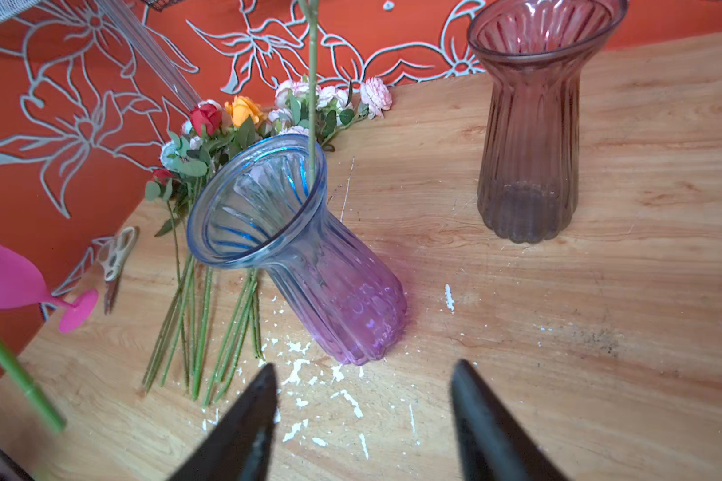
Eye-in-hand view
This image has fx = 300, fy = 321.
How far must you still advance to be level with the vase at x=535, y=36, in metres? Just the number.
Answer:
0.221
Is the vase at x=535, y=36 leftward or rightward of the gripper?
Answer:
right
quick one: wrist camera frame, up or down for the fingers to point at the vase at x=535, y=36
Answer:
up
